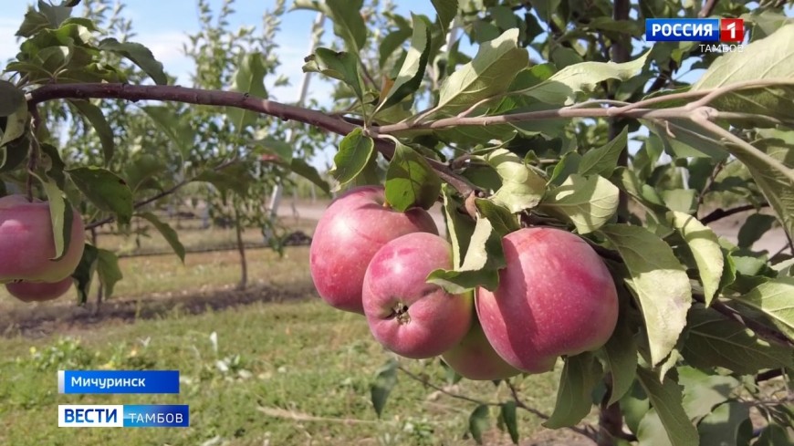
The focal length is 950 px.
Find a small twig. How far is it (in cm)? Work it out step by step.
Position in the image: (226, 101)
Edges: (33, 90), (471, 185)
Size in pixels = sqrt((471 - 33)^2 + (185 - 90)^2) = 448 px
Actual size: about 29.8 cm
Distance = focal length * actual size / size in pixels = 950 * 29.8 / 448 = 63.2 cm
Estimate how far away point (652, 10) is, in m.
0.915
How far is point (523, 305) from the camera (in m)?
0.522
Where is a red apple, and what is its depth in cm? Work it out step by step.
Position in the image: (548, 299)
Edges: (512, 365), (581, 239)
Size in pixels = sqrt((581 - 512)^2 + (365 - 239)^2) = 144 px
Actual size: about 7.9 cm
Distance = focal length * actual size / size in pixels = 950 * 7.9 / 144 = 52.1 cm
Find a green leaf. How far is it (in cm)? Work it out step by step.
Position in the image: (653, 285)
Edges: (633, 226), (673, 347)
Size in pixels = sqrt((673 - 633)^2 + (347 - 226)^2) = 127 px
Actual size: about 6.9 cm
Distance = focal length * actual size / size in pixels = 950 * 6.9 / 127 = 51.6 cm
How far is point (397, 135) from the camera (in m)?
0.605
